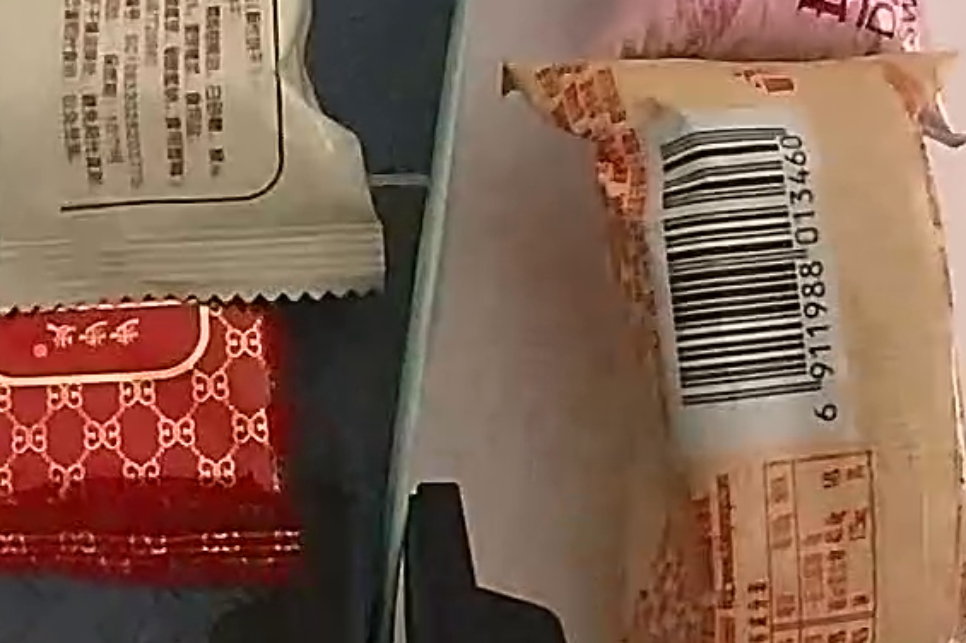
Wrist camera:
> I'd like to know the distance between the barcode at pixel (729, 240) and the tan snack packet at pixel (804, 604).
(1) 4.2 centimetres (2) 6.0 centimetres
1
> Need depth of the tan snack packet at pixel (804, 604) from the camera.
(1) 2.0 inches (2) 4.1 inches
2
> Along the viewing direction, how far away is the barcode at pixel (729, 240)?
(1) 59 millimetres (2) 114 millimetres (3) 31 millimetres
2
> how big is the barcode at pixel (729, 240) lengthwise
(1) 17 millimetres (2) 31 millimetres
2
